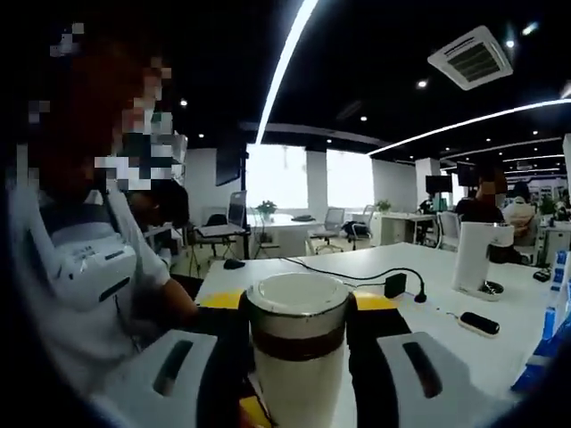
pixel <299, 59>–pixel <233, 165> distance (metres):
2.1
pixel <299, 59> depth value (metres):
2.1
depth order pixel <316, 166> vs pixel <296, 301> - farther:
pixel <316, 166>
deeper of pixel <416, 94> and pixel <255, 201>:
pixel <255, 201>
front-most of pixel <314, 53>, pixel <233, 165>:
pixel <233, 165>
